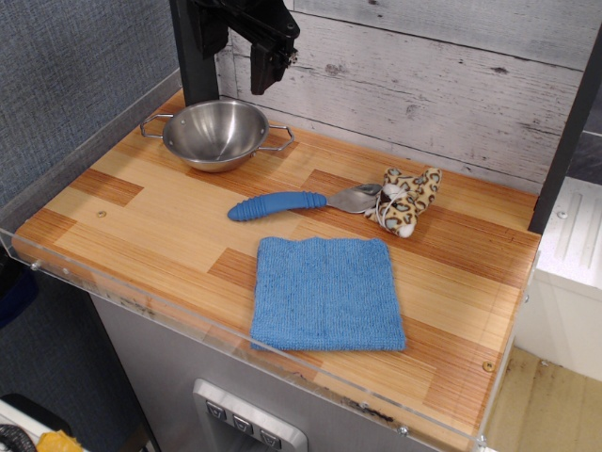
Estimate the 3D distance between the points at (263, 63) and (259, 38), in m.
0.018
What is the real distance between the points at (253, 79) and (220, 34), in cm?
5.5
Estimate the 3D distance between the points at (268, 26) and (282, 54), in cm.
2.1
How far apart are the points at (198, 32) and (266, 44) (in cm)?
6.6
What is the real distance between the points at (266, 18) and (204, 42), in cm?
7.3
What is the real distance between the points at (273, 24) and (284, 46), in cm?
1.6
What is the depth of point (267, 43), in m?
0.386
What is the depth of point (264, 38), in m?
0.394
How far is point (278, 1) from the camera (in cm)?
38.7
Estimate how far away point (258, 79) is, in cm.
41.1
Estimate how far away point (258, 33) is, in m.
0.396
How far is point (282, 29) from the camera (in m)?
0.374
